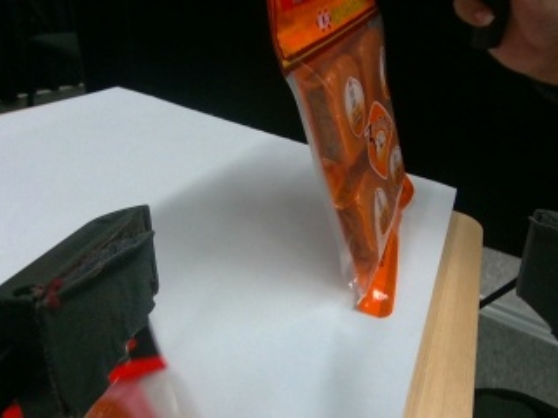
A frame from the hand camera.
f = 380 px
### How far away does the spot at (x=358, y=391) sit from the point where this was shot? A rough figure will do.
Approx. 8 inches

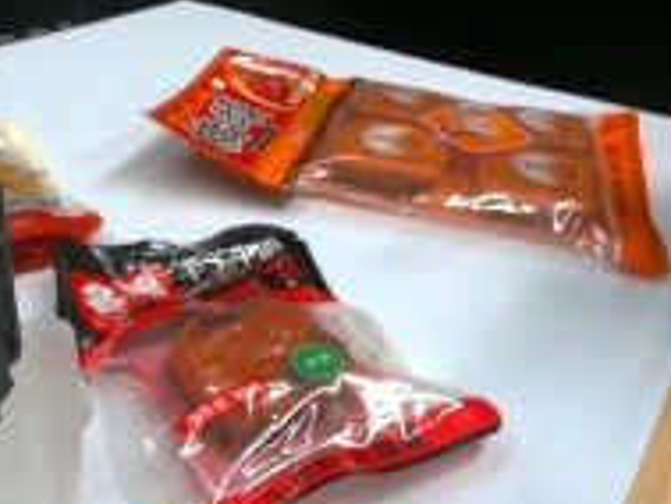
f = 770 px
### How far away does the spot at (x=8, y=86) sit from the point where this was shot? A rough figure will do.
Approx. 20 inches

